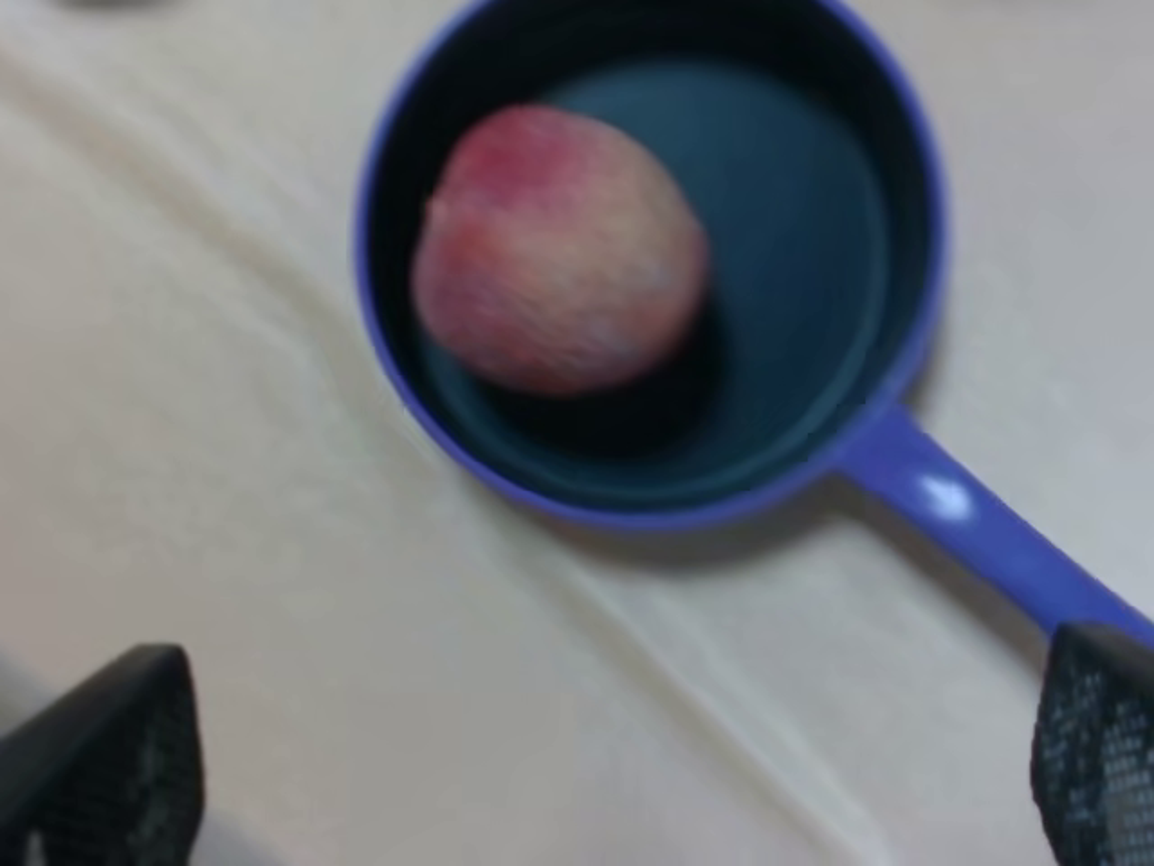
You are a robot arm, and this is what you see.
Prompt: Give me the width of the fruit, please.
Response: 6.8 cm.

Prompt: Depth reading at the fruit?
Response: 24.2 cm.

